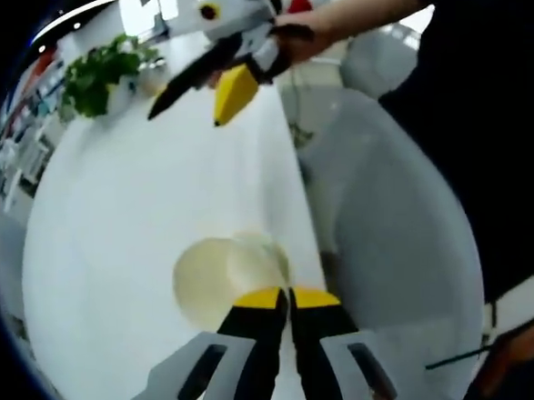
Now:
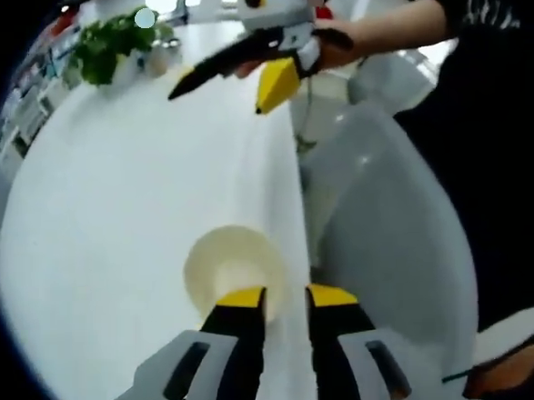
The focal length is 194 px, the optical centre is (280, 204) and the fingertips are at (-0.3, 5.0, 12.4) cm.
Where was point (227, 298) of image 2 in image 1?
[244, 300]
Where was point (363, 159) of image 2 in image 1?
[358, 147]
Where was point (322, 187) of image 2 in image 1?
[323, 180]
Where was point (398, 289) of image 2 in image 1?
[404, 272]
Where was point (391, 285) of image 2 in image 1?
[397, 269]
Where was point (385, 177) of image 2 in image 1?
[381, 165]
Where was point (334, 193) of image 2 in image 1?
[335, 184]
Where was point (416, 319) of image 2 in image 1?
[423, 300]
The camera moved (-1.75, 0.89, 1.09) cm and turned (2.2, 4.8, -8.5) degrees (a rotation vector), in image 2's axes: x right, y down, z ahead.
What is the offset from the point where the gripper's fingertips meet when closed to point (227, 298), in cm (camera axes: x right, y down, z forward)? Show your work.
In image 1: (244, 300)
Lens distortion: too large to triangulate
Depth ≈ 9.2 cm
Right of the camera ≈ -2.8 cm
Down from the camera ≈ 5.0 cm
Offset = (right, down, depth) - fingertips = (-2.8, 5.0, 9.2) - (-0.3, 5.0, 12.4) = (-2.5, 0.0, -3.2) cm
Between the fingers? maybe
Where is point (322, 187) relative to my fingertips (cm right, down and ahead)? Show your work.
In image 1: (323, 180)
Lens distortion: small
Corrected for the turn = (323, 180) rotated by (-2.2, -4.8, 8.5) degrees = (309, 193)
Disparity in x = 309 - 322 = -13 px
Pixels from centre = 309 - 280 = 29 px
Depth = (focal length × move right - pixels from centre × move ahead) / disparity = (194 × (-1.75) - 29 × 1.09) / (-13) = (-339.5 - 31.61) / (-13) = -371.11 / (-13) = 28.5 cm
Right of the camera = (x - centre x) × depth / focal length = (322 - 280) × 28.5 / 194 = 6.2 cm
Down from the camera = (y - centre y) × depth / focal length = (187 - 204) × 28.5 / 194 = -2.5 cm
Offset = (right, down, depth) - fingertips = (6.2, -2.5, 28.5) - (-0.3, 5.0, 12.4) = (6.5, -7.5, 16.1) cm
Between the fingers? no
